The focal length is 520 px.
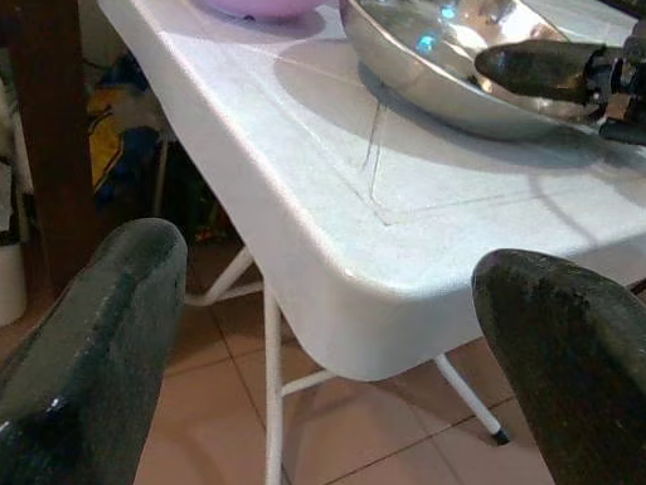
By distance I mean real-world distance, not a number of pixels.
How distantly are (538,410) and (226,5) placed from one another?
315 millimetres

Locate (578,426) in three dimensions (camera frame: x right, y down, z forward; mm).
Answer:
(35, 25, 72)

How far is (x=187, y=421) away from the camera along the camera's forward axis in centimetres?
86.6

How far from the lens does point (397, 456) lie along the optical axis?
0.90m

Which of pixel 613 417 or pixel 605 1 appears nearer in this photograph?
pixel 613 417

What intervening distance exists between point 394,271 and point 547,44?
0.19 metres

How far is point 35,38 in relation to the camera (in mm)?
442

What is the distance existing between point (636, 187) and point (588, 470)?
254 millimetres

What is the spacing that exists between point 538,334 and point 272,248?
0.15 meters

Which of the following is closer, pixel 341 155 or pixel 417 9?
pixel 341 155

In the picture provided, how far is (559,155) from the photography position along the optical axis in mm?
286

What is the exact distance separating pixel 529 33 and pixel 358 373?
0.857 feet

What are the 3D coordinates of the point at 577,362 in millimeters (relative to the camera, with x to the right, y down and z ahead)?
(35, 17, 73)

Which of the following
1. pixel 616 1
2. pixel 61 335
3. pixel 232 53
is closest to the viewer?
pixel 61 335

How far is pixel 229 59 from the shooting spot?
0.941ft

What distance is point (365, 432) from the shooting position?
3.008ft

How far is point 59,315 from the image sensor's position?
0.06 metres

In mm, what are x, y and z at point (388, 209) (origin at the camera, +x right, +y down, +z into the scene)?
(27, -14, 213)

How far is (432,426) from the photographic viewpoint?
0.96 metres

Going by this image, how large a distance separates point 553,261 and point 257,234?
6.30 inches

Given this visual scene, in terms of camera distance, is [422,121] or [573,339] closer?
[573,339]

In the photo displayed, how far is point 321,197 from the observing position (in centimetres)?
20.9

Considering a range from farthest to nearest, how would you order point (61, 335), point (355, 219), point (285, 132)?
point (285, 132) → point (355, 219) → point (61, 335)
